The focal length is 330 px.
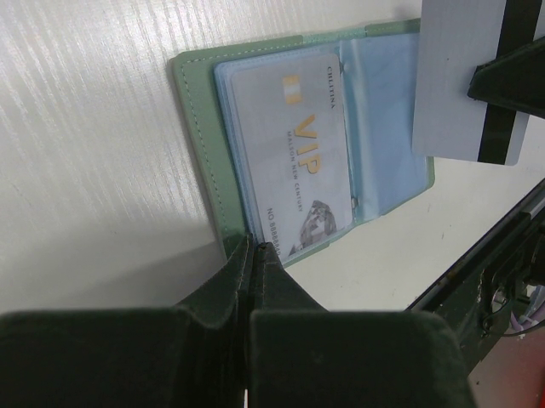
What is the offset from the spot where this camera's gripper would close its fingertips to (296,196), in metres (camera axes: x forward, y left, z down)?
(0.004, -0.016, -0.024)

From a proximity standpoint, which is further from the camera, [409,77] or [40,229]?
[409,77]

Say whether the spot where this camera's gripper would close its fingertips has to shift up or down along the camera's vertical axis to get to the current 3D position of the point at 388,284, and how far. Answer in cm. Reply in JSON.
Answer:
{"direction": "down", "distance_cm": 3.4}

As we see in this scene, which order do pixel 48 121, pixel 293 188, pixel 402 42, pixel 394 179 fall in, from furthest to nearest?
pixel 394 179, pixel 402 42, pixel 293 188, pixel 48 121

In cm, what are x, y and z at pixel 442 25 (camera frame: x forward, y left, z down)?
(16.4, -8.3, -9.1)

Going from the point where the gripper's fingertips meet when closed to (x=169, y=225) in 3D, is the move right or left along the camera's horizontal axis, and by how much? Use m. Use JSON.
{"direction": "left", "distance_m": 0.035}

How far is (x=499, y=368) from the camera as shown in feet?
1.314

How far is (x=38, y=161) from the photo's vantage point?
10.3cm

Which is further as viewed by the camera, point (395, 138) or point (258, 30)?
point (395, 138)

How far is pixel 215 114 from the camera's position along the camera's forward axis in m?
0.127

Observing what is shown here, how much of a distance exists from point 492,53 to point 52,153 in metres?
0.189

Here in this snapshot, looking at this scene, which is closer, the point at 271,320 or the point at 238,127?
the point at 271,320

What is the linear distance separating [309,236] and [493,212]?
231 mm

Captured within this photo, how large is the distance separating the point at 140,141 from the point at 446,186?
0.713 feet

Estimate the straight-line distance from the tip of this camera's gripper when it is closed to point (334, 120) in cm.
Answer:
6.9

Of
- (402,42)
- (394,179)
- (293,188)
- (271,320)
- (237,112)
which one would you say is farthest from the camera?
(394,179)

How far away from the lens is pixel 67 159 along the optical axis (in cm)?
10.7

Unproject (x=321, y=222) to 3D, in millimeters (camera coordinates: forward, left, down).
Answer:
(167, -23, 7)

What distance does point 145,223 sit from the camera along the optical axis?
0.411ft

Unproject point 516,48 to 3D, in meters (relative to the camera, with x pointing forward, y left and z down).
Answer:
(0.151, -0.110, -0.073)

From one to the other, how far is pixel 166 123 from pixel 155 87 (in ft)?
0.043

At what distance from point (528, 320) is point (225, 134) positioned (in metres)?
0.469

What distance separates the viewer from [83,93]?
0.106m

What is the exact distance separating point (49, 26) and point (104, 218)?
61mm

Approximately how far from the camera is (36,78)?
0.322 ft

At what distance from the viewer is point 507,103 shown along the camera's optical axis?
0.506 ft

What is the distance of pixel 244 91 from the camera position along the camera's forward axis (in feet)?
0.415
